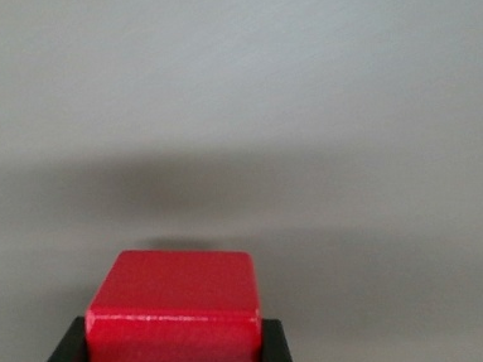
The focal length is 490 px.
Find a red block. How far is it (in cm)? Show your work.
Pixel: (173, 323)
Endpoints: (90, 353), (259, 353)
Size in the image = 259 − 90 = 169 px
True size ≈ 4.8 cm
Depth = focal length × true size ÷ size in the image = 490 × 4.8 ÷ 169 = 13.9 cm
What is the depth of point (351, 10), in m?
0.21
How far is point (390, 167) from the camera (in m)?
0.22
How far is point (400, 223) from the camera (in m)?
0.23
